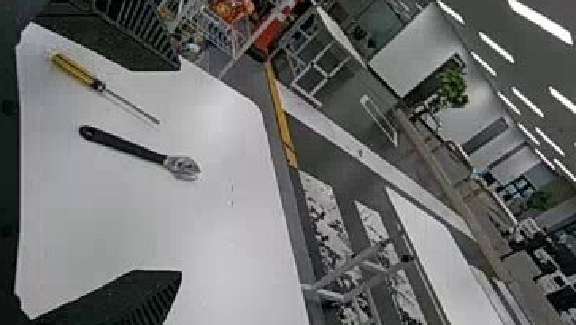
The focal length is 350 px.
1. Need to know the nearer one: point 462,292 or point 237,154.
It looks like point 237,154 is nearer.
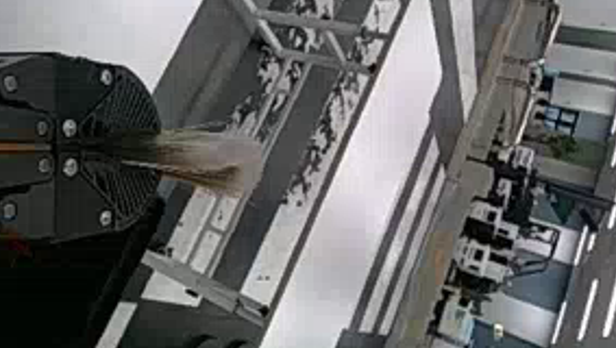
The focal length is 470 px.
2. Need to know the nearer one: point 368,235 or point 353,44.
It looks like point 368,235 is nearer.
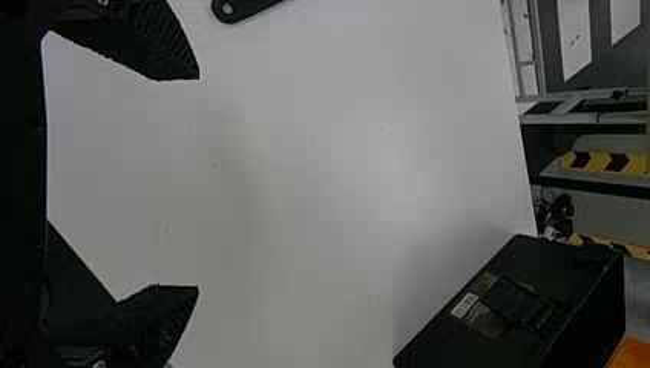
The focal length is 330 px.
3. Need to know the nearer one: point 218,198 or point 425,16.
It looks like point 218,198 is nearer.
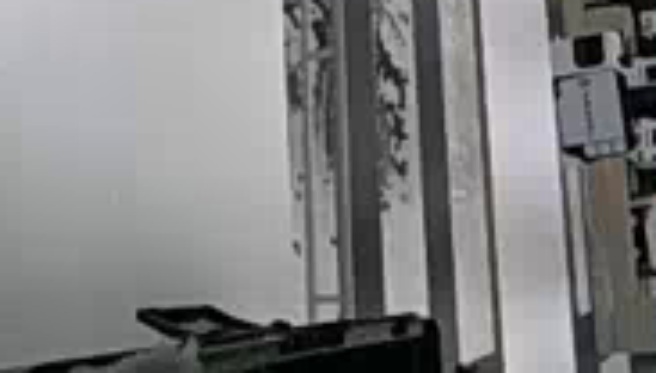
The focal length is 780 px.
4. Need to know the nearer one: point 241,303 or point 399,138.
It looks like point 241,303 is nearer.
